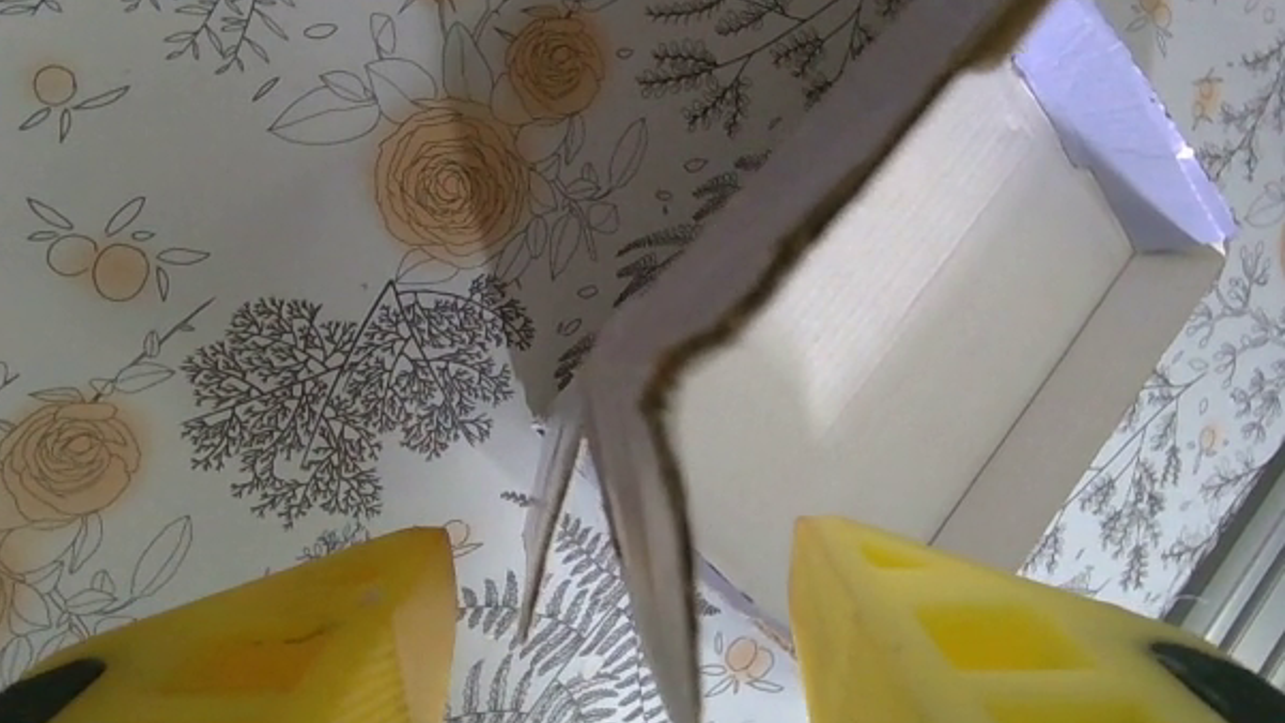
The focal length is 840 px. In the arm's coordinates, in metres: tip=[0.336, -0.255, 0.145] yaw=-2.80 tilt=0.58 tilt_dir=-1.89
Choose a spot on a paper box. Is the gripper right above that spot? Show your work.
Paper box: at (931, 381)
Spot straight below the gripper: (433, 395)
Gap right in the picture ≈ 0.162 m
Gap up in the picture ≈ -0.009 m
Picture right, in the arm's axes = (cos(yaw), sin(yaw)) = (cos(-2.80), sin(-2.80)) = (-0.942, -0.335)
Picture up, in the arm's axes = (-sin(yaw), cos(yaw)) = (0.335, -0.942)
Move = gap right * picture right + gap up * picture up = 0.162 * (-0.942, -0.335) + (-0.009) * (0.335, -0.942) = (-0.156, -0.046) m
New position = tip + move = (0.336, -0.255) + (-0.156, -0.046) = (0.180, -0.301) m
Distance to move = sqrt((-0.156)^2 + (-0.046)^2) = 0.163 m
Lined up (within 0.02 m)? 0.163 >= 0.02, so no
